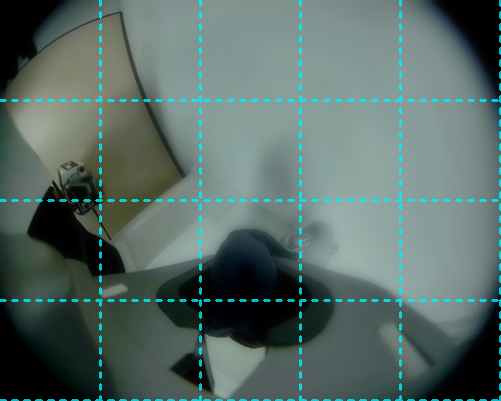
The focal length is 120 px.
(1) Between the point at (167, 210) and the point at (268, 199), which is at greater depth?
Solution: Of the point at (167, 210) and the point at (268, 199), the one farther from the camera is the point at (167, 210).
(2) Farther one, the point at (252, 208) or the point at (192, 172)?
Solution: Given the point at (252, 208) and the point at (192, 172), the farther one from the lens is the point at (192, 172).
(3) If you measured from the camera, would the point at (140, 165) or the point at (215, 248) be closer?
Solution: For the point at (140, 165) versus the point at (215, 248), closer to the camera is the point at (215, 248).
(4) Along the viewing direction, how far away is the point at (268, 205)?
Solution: The point at (268, 205) sits 337mm from the camera.
